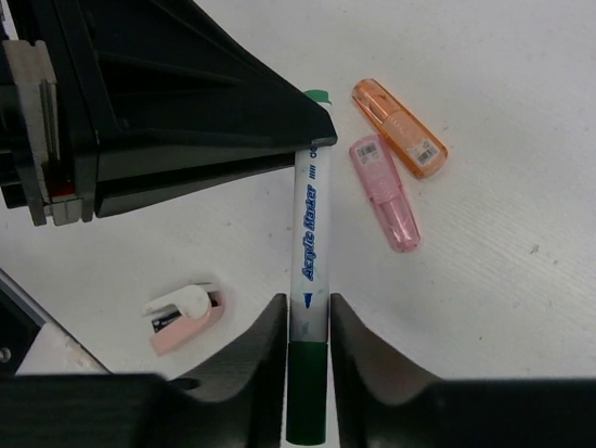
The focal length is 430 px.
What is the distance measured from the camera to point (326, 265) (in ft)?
0.452

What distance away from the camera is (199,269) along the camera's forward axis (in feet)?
1.127

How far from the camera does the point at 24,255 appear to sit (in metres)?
0.401

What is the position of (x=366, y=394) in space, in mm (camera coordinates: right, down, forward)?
(11, 28, 69)

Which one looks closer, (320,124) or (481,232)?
(320,124)

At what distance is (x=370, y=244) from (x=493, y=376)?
0.393 feet

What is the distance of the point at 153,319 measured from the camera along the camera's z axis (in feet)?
1.080

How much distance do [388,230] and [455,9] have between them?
0.165 metres

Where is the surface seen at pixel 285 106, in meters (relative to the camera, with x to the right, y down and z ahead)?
(-0.004, -0.038, 0.142)

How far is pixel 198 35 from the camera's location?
13.0cm

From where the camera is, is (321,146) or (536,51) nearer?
(321,146)

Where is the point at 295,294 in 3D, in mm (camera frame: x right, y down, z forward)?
(-1, 22, 133)

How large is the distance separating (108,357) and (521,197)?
34.5 centimetres

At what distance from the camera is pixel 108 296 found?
0.367 metres

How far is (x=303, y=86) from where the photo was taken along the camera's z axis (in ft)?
1.093

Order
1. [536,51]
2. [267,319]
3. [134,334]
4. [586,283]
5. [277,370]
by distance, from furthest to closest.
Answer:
[134,334]
[536,51]
[586,283]
[267,319]
[277,370]

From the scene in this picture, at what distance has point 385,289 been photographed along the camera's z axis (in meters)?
0.297

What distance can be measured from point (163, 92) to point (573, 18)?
29.0 centimetres

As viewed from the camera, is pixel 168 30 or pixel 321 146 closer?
pixel 168 30

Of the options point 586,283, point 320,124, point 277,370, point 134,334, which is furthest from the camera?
point 134,334

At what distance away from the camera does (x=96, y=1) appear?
0.380 feet

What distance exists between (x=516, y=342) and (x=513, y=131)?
0.459ft

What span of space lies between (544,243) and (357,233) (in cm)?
12.4
